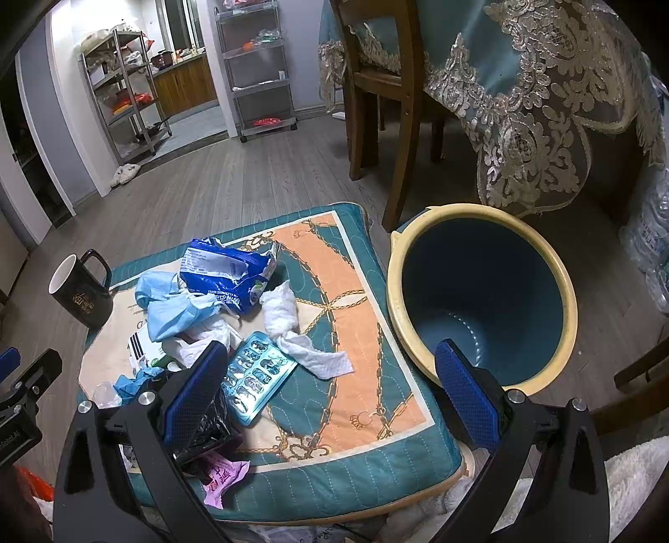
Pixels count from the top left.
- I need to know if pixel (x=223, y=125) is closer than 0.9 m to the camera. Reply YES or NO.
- NO
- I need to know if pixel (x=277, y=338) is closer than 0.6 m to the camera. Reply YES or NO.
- YES
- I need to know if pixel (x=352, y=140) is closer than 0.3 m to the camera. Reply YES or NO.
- NO
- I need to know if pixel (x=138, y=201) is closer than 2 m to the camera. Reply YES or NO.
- YES
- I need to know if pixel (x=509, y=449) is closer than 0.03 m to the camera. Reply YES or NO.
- NO
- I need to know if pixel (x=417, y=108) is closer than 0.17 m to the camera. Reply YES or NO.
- NO
